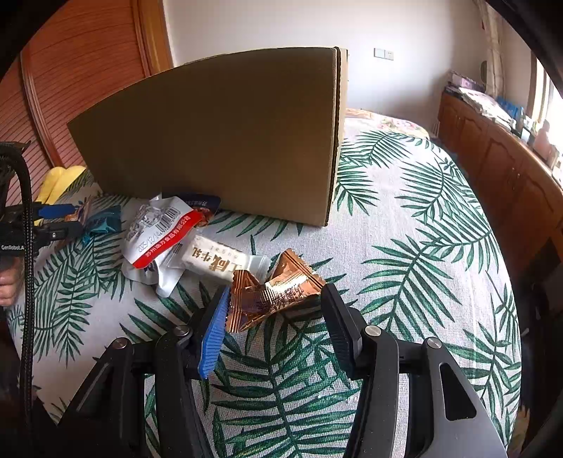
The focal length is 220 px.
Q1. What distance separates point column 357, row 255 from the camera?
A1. approx. 14.0 cm

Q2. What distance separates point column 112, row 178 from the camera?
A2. approx. 19.3 cm

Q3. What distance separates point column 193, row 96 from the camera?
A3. approx. 10.0 cm

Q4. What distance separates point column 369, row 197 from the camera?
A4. approx. 17.8 cm

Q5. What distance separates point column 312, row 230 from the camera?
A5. approx. 15.8 cm

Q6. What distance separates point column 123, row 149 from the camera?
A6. approx. 14.9 cm

